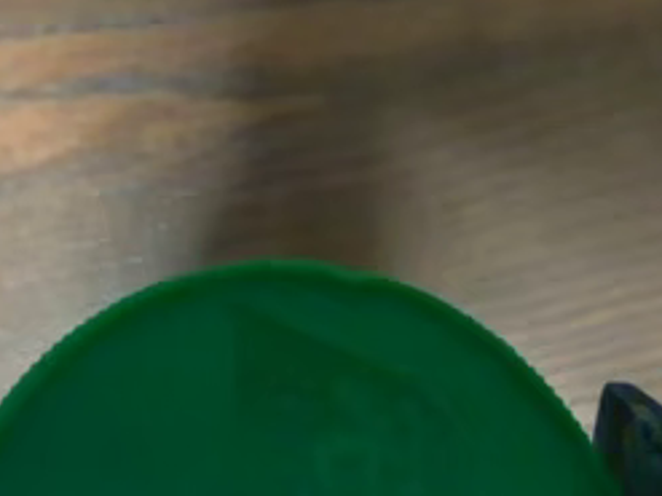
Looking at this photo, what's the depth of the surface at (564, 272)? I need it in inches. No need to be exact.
Looks like 8 inches.
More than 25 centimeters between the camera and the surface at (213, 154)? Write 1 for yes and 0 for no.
0
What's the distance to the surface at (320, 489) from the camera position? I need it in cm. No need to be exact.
It's 7 centimeters away.
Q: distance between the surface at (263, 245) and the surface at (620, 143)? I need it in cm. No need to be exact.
It's about 8 centimeters.
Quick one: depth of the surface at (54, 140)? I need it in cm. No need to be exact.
I'd say 20 centimeters.
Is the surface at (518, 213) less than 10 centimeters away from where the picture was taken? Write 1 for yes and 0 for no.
0
